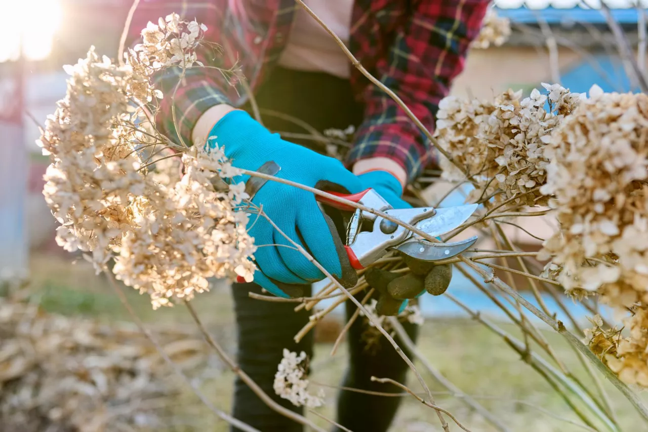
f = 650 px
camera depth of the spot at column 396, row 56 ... 31 in
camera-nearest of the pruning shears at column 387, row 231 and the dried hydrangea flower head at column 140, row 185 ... the dried hydrangea flower head
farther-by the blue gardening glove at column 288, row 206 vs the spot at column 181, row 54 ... 3 in
